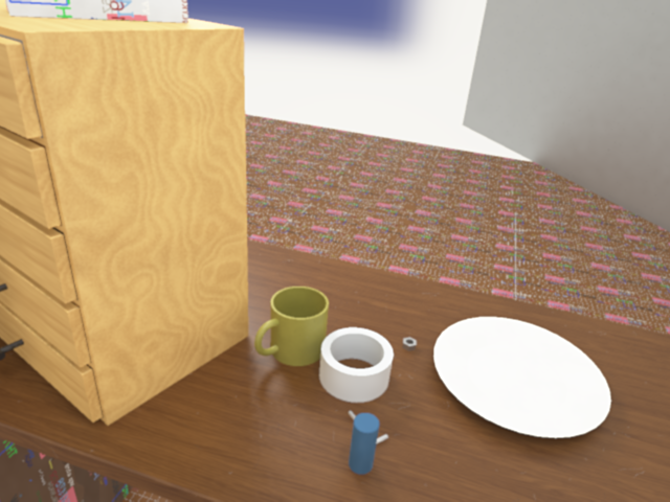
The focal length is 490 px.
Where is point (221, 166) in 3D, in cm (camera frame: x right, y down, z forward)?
(-13.7, -10.2, 60.1)

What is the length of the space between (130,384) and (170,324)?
3.28 inches

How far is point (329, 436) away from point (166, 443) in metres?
0.191

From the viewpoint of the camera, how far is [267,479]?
1.806 feet

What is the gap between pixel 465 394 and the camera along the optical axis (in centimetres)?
66.4

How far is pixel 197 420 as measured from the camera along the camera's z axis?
616mm

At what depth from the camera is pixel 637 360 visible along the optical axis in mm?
777

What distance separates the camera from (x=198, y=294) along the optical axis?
64.6cm

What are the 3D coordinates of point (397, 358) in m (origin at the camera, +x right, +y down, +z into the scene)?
(0.094, 0.162, 0.743)

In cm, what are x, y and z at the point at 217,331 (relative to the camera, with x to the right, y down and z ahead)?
(-16.6, 11.3, 70.2)

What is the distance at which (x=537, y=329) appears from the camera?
799 millimetres

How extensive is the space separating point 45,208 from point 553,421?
2.085 feet

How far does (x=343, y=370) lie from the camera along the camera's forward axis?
642mm

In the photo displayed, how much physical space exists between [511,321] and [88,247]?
63.6 cm

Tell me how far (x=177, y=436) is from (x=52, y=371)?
178 millimetres

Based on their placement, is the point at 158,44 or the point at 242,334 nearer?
the point at 158,44

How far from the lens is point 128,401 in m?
0.614

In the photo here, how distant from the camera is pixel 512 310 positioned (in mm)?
877

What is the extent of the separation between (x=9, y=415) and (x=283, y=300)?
1.192 ft
